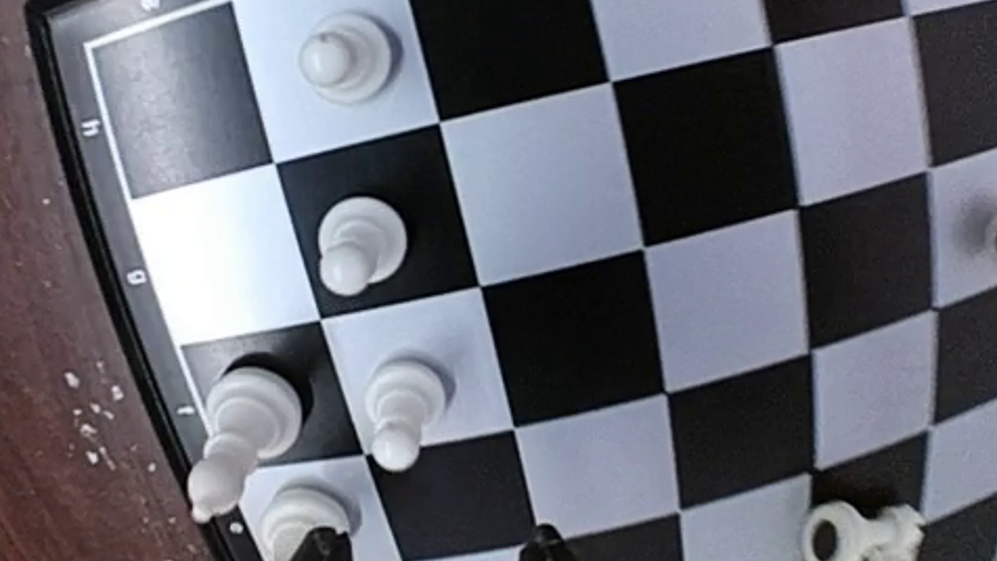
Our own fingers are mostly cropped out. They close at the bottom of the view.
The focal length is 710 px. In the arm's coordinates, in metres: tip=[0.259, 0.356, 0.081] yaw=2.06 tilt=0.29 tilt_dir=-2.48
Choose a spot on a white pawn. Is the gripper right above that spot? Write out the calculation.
White pawn: at (254, 411)
Spot straight below the gripper: (443, 419)
Error right in the picture ≈ -0.036 m
Error up in the picture ≈ 0.005 m
Picture right, in the arm's axes = (cos(yaw), sin(yaw)) = (cos(2.06), sin(2.06)) = (-0.470, 0.883)
Picture up, in the arm's axes = (-sin(yaw), cos(yaw)) = (-0.883, -0.470)
Move = error right * picture right + error up * picture up = -0.036 * (-0.470, 0.883) + 0.005 * (-0.883, -0.470) = (0.013, -0.034) m
Goal = tip + move = (0.259, 0.356) + (0.013, -0.034) = (0.272, 0.322) m
Length of the move = sqrt(0.013^2 + (-0.034)^2) = 0.036 m
Lined up (within 0.02 m)? 0.036 >= 0.02, so no
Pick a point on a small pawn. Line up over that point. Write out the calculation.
Small pawn: at (361, 233)
Spot straight below the gripper: (443, 419)
Error right in the picture ≈ -0.014 m
Error up in the picture ≈ 0.040 m
Picture right, in the arm's axes = (cos(yaw), sin(yaw)) = (cos(2.06), sin(2.06)) = (-0.470, 0.883)
Picture up, in the arm's axes = (-sin(yaw), cos(yaw)) = (-0.883, -0.470)
Move = error right * picture right + error up * picture up = -0.014 * (-0.470, 0.883) + 0.040 * (-0.883, -0.470) = (-0.029, -0.031) m
Goal = tip + move = (0.259, 0.356) + (-0.029, -0.031) = (0.230, 0.325) m
Length of the move = sqrt((-0.029)^2 + (-0.031)^2) = 0.042 m
Lined up before the move (within 0.02 m)? 0.042 >= 0.02, so no
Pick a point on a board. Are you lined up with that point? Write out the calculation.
Board: at (738, 65)
Spot straight below the gripper: (443, 419)
Error right in the picture ≈ 0.055 m
Error up in the picture ≈ 0.069 m
Picture right, in the arm's axes = (cos(yaw), sin(yaw)) = (cos(2.06), sin(2.06)) = (-0.470, 0.883)
Picture up, in the arm's axes = (-sin(yaw), cos(yaw)) = (-0.883, -0.470)
Move = error right * picture right + error up * picture up = 0.055 * (-0.470, 0.883) + 0.069 * (-0.883, -0.470) = (-0.087, 0.016) m
Goal = tip + move = (0.259, 0.356) + (-0.087, 0.016) = (0.172, 0.372) m
Length of the move = sqrt((-0.087)^2 + 0.016^2) = 0.088 m
Lined up (within 0.02 m)? 0.088 >= 0.02, so no
